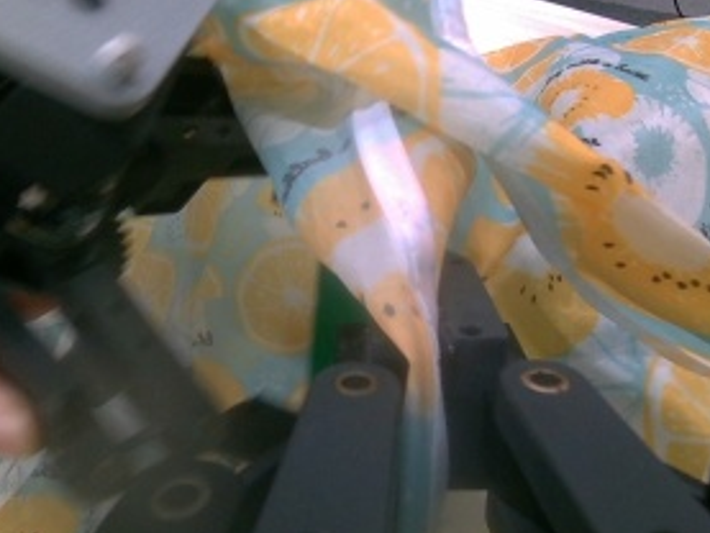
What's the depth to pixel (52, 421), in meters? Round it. Pixel (52, 421) sits about 0.11 m away.
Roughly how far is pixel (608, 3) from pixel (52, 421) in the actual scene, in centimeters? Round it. Somewhere around 159 cm.
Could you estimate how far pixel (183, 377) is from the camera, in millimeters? Maybe 126 mm.
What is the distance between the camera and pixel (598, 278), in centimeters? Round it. I'd estimate 11 cm.
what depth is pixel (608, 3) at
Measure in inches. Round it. Around 54 in.
